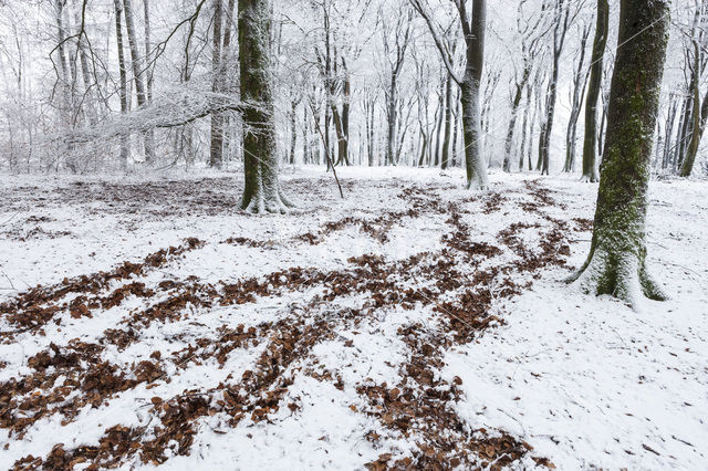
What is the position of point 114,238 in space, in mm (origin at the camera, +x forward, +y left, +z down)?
(4906, 3595, 42)

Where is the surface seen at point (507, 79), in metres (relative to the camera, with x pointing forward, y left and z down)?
(23.62, -11.07, -11.31)

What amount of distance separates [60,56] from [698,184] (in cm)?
2277

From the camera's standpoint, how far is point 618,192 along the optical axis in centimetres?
335

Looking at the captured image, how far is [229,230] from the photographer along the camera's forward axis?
18.2 feet

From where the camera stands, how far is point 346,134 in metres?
20.0

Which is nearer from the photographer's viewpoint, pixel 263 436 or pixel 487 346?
pixel 263 436

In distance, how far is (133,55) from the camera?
41.8ft

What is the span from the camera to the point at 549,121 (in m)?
16.3

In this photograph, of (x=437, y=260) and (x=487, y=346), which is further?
(x=437, y=260)

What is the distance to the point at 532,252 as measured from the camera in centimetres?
502

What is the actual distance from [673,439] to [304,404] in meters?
2.12

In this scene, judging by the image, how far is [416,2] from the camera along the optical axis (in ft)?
28.9

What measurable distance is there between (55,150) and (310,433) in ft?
22.0

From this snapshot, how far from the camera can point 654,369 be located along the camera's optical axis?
2.38m

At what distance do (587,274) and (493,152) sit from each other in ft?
103

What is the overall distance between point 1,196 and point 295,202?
21.8ft

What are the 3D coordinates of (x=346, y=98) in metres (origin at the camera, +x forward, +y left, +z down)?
(16.64, 0.37, -6.95)

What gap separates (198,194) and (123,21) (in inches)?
451

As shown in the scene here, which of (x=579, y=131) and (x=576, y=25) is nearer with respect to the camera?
(x=576, y=25)

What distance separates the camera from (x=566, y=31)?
16906mm

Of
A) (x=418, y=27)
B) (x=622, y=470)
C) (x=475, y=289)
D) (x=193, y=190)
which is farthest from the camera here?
(x=418, y=27)

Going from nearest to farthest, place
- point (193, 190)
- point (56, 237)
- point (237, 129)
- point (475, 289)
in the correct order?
point (475, 289) → point (56, 237) → point (237, 129) → point (193, 190)
